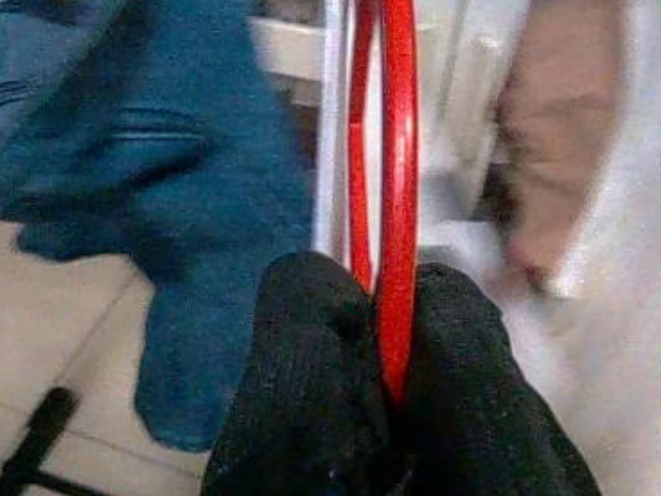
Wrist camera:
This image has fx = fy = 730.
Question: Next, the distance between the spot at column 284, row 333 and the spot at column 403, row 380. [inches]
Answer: 0.5 in

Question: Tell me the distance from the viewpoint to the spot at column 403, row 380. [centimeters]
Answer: 7.4 cm

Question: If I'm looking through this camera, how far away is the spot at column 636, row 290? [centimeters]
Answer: 32.2 cm

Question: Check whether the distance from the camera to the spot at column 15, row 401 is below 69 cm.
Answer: no

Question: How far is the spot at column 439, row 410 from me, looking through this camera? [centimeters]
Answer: 6.8 cm

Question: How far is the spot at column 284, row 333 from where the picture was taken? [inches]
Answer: 2.8 in

